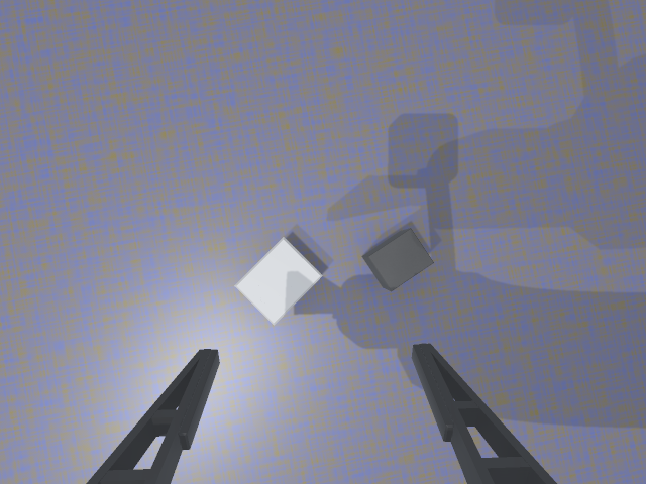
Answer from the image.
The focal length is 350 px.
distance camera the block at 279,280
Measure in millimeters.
225 mm
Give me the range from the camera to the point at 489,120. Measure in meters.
0.252 m
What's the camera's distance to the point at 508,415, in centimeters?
24.5 cm
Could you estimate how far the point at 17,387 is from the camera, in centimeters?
23.6 cm
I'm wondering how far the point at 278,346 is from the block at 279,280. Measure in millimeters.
50 mm
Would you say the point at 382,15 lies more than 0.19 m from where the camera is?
yes
